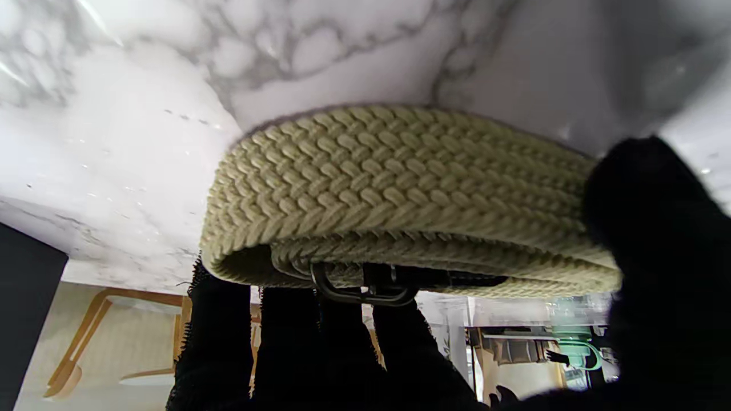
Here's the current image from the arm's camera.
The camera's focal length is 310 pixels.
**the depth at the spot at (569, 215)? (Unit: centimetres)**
about 6.8 cm

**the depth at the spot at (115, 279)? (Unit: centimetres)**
about 34.0 cm

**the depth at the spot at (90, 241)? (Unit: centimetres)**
about 20.2 cm

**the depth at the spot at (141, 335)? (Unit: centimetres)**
about 52.2 cm

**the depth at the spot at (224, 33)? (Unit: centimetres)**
about 6.0 cm

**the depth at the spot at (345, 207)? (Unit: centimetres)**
about 6.2 cm

